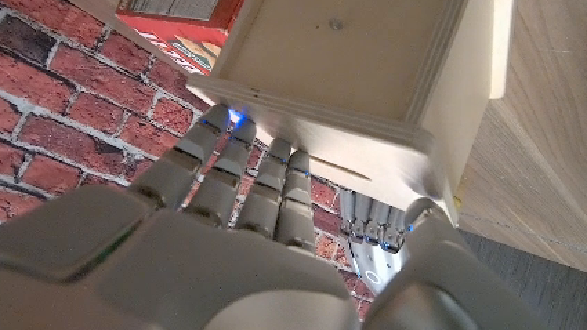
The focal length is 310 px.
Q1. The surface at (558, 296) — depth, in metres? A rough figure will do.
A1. 1.99 m or so.

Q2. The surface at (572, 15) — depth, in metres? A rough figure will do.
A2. 0.16 m or so.

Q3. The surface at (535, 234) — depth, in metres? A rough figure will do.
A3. 0.62 m or so.

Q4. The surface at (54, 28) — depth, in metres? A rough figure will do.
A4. 0.61 m or so.

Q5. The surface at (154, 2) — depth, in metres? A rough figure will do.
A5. 0.32 m or so.

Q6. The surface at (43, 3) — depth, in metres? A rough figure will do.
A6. 0.60 m or so.

